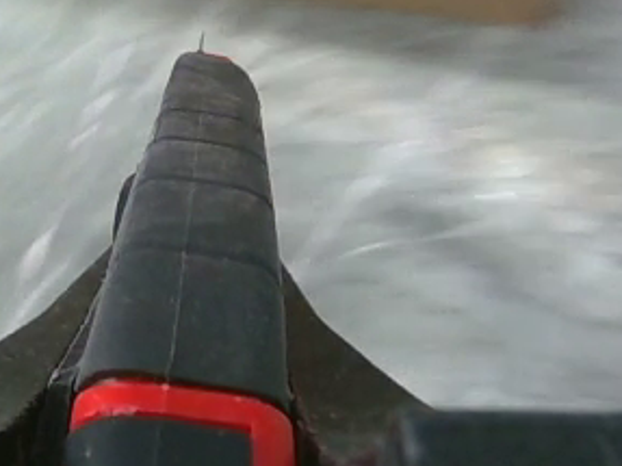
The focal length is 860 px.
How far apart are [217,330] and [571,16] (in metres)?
0.236

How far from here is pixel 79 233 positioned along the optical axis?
0.360 meters

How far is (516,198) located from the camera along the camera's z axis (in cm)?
27.8

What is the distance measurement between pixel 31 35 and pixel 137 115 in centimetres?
8.5

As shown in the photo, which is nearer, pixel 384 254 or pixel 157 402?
pixel 157 402

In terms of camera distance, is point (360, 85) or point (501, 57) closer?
point (501, 57)

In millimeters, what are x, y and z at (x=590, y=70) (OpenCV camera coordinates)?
(87, -51, 273)

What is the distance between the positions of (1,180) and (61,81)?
56 millimetres

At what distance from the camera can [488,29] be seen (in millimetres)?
290

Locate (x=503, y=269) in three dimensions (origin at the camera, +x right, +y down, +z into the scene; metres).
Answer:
(0.060, 0.011, 0.277)

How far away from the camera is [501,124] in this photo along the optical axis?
0.283m

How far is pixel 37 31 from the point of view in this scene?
1.283ft

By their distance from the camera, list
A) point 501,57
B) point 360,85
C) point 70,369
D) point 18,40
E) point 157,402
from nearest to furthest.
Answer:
point 157,402, point 70,369, point 501,57, point 360,85, point 18,40

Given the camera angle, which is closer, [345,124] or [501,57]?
[501,57]

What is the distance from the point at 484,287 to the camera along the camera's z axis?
0.914 feet

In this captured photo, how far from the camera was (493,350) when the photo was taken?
0.275 meters

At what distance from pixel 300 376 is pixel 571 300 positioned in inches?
7.55

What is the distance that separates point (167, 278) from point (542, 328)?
207 millimetres

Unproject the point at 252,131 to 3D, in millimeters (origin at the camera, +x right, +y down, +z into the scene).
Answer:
(-9, -15, 127)

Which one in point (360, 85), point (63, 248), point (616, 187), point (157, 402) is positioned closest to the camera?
point (157, 402)

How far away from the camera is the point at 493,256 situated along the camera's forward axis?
279 millimetres

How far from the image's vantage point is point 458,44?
0.294m

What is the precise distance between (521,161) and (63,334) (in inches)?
8.09
